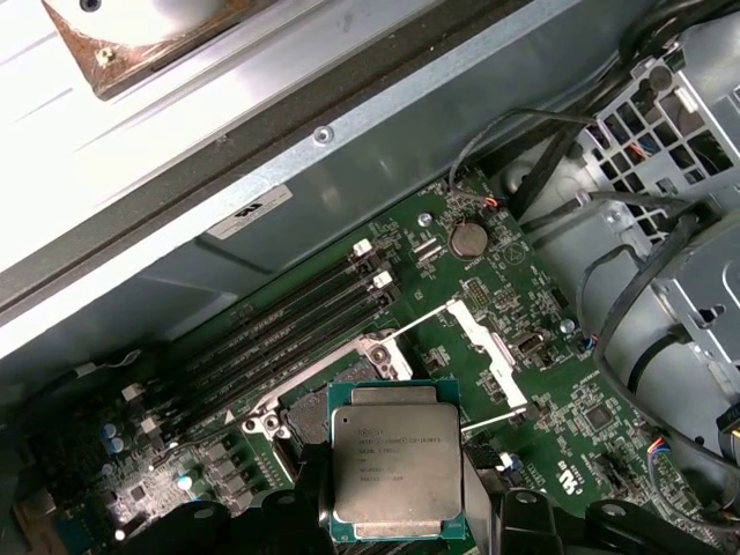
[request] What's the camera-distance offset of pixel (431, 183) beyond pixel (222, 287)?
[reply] By about 4.1 cm.
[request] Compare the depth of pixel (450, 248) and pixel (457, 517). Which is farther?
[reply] My answer is pixel (450, 248).
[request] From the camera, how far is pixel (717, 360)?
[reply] The depth is 18.2 cm.
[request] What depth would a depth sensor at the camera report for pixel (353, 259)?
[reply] Its depth is about 25.8 cm.
